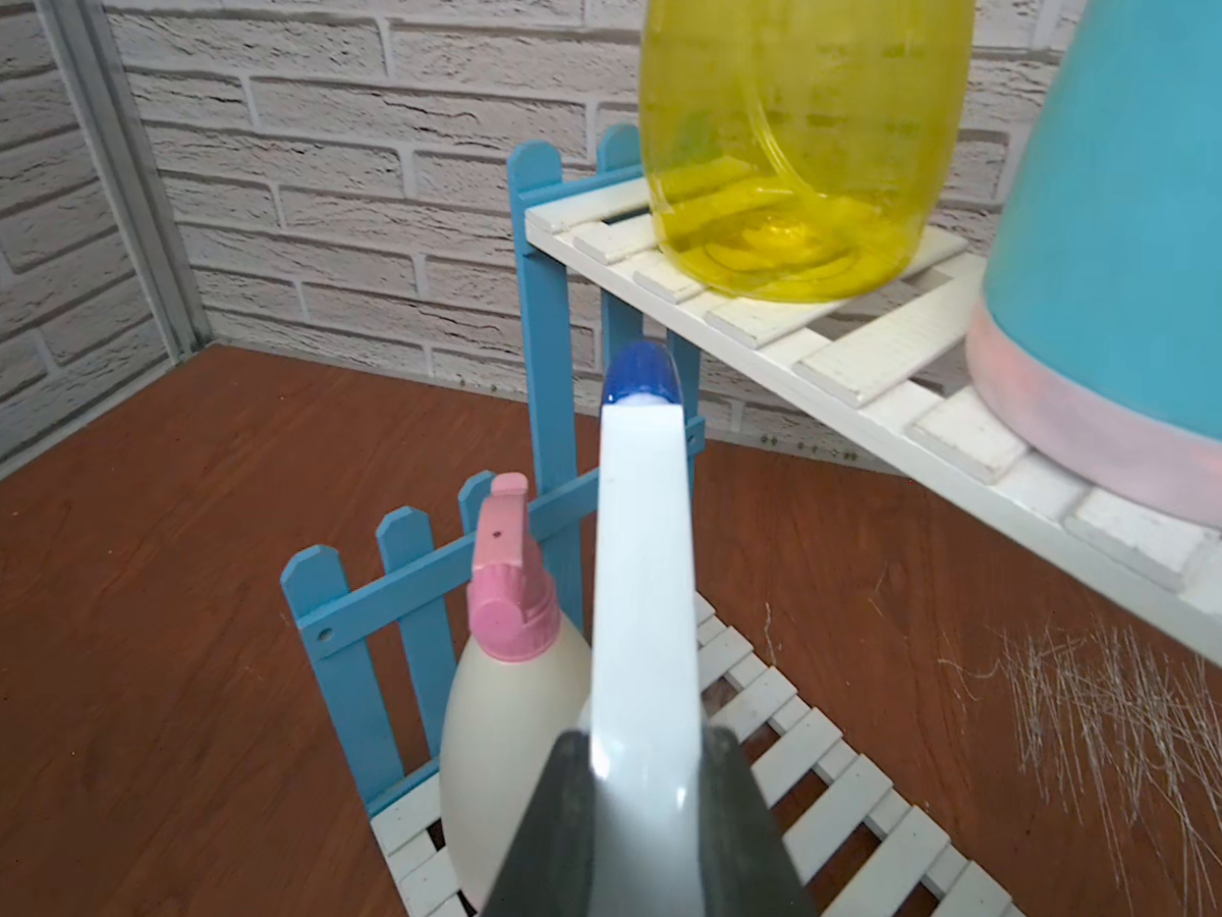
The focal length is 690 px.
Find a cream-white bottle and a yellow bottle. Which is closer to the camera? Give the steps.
Cream-white bottle: pixel (518, 691), depth ≈ 25.9 cm
Yellow bottle: pixel (811, 12), depth ≈ 15.5 cm
Compare the depths: 15.5 < 25.9
Closer: yellow bottle
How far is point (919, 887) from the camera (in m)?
0.33
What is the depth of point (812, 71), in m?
0.16
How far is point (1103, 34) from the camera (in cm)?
11.5
